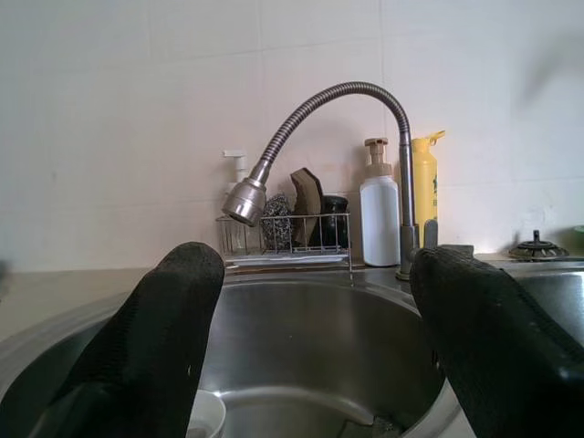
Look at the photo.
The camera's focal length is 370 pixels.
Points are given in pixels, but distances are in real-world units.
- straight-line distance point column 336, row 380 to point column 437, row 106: 42.4 centimeters
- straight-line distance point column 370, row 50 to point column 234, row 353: 48.8 centimeters
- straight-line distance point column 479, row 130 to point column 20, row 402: 62.9 centimeters
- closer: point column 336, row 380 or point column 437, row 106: point column 336, row 380
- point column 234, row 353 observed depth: 50.3 centimeters
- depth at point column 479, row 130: 55.9 centimeters
